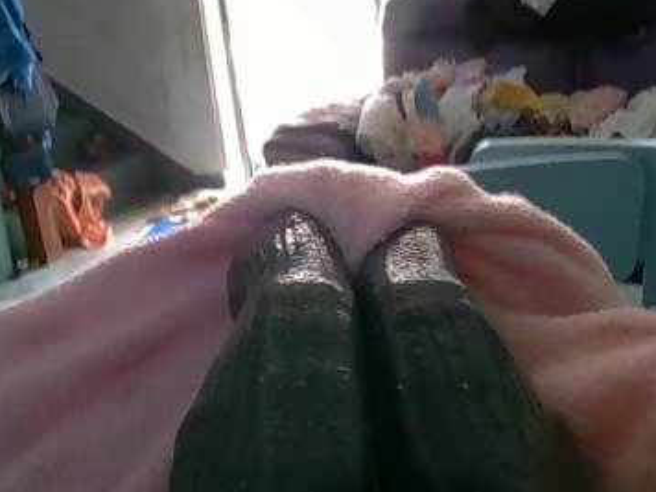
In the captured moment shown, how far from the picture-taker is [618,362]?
0.258 feet

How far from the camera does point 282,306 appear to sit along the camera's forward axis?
0.239 feet

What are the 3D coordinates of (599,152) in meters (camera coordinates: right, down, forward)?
(0.356, -0.124, 1.001)

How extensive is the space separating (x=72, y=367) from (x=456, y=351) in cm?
6.1

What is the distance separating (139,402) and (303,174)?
0.039m

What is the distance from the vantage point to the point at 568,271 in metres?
0.104

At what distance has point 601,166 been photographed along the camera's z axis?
0.992 meters

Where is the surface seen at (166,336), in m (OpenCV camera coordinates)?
(-0.023, 0.013, 0.107)

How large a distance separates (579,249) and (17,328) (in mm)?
84

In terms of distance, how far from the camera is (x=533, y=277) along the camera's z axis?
4.05 inches

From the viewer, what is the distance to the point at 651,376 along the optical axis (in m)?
0.073

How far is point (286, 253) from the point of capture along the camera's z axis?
0.298 ft

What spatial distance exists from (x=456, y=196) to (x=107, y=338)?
5.3 cm

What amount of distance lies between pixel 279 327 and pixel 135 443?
4.1cm

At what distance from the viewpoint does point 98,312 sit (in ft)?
0.360

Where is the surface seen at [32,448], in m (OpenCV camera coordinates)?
(-0.039, 0.026, 0.098)

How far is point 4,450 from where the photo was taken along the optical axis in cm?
9.8
